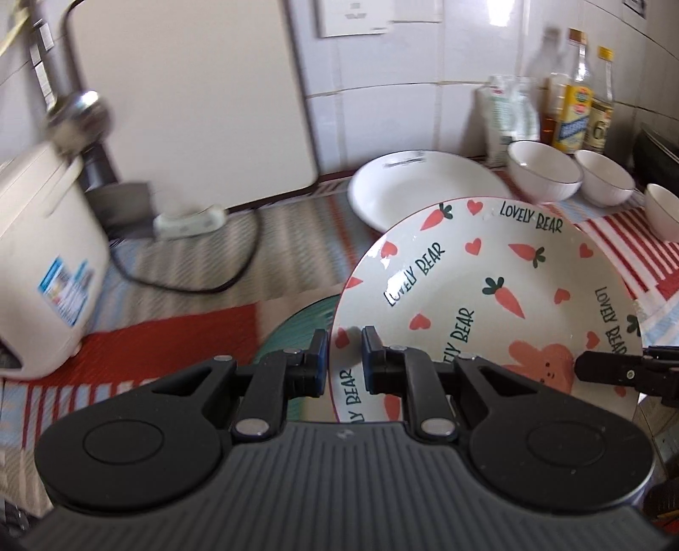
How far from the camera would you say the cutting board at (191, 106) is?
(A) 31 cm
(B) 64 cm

A

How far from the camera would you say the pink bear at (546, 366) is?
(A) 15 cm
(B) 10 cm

A

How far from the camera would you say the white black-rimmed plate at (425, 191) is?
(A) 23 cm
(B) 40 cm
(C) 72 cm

B

